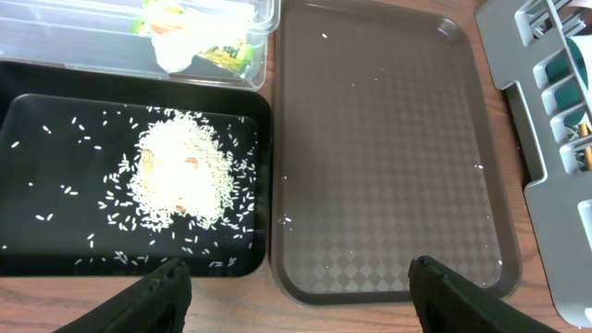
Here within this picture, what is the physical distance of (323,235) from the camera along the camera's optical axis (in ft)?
1.07

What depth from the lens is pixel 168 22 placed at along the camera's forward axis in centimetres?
27.5

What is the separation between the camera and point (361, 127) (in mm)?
381

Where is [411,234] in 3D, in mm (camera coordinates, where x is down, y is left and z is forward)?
(79, -132, 350)

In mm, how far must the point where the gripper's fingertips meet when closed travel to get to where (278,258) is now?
222

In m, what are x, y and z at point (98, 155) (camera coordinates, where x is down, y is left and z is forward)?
(-0.011, 0.202, 0.302)

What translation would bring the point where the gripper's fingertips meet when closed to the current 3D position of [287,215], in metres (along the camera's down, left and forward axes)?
(0.019, 0.011, 0.230)

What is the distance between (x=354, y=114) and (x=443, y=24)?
0.763ft

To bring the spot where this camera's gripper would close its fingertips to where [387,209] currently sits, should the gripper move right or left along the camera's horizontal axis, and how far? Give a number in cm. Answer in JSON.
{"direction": "right", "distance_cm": 10.5}

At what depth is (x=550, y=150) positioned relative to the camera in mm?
378

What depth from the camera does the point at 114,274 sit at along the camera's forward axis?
0.27 m

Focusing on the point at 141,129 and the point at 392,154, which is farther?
the point at 392,154

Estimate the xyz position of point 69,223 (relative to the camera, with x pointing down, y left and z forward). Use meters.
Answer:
(0.053, 0.214, 0.278)

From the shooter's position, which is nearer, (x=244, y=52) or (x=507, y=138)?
(x=244, y=52)

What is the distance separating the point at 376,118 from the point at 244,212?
20.5 centimetres

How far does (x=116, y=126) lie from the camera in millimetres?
315

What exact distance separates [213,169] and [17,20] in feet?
0.72

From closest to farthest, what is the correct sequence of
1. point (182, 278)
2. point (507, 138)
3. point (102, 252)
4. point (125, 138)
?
point (182, 278), point (102, 252), point (125, 138), point (507, 138)

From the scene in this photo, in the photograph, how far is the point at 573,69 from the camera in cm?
35.4

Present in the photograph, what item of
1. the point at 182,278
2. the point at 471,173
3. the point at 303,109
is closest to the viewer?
the point at 182,278

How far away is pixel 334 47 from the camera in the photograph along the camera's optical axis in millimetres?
410

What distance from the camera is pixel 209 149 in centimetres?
32.9

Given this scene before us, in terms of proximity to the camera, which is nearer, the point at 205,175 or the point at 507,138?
the point at 205,175

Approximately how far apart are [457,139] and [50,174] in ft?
1.56

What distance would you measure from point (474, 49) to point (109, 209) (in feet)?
1.81

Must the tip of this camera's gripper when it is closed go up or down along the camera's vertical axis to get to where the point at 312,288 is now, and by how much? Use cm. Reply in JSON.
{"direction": "down", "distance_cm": 9.0}

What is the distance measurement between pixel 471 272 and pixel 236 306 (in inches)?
10.69
